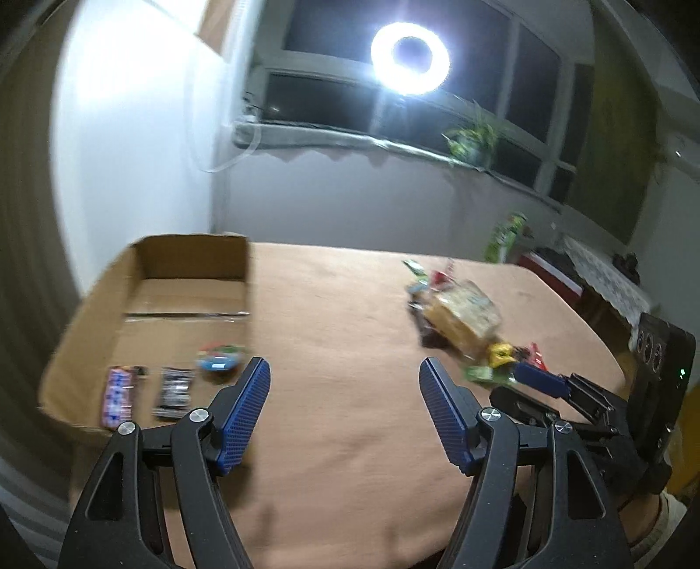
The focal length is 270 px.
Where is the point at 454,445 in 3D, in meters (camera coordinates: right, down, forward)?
(0.035, 0.049, 0.071)

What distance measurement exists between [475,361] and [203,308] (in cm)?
31.8

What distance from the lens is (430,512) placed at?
14.2cm

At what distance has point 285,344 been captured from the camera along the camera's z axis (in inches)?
10.44

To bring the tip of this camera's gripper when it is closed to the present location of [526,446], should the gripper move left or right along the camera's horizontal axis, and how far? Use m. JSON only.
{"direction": "right", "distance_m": 0.057}

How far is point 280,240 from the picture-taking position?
860 mm

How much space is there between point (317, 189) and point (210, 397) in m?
0.723

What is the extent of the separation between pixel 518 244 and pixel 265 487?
118.1cm

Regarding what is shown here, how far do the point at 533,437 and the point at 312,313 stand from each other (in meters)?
0.273

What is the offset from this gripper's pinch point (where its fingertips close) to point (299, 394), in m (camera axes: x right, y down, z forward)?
(-0.038, 0.054, 0.089)

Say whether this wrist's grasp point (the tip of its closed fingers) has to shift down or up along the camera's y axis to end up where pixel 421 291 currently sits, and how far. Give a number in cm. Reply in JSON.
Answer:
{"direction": "up", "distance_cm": 3.5}

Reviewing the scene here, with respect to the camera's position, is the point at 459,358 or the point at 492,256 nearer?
the point at 459,358

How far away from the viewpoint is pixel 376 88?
122.3 centimetres

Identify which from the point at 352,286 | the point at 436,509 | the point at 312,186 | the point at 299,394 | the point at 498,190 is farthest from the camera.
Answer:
the point at 498,190

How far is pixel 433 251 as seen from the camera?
3.309ft

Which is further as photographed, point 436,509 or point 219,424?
point 436,509

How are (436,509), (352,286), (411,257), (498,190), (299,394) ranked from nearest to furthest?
(436,509) → (299,394) → (352,286) → (411,257) → (498,190)

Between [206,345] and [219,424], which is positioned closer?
[219,424]

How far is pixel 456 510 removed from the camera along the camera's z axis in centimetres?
14.3

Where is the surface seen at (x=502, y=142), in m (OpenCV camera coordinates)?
(1.157, -1.093, 1.498)

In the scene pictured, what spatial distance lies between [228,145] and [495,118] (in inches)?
70.03

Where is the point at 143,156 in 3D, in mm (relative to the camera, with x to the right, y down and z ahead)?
(-274, -185, 257)

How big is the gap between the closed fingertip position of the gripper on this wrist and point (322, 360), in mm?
133

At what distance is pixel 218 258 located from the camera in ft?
1.029

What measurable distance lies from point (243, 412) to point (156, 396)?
16.0 centimetres

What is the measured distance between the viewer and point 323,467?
0.549ft

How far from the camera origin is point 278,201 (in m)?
0.788
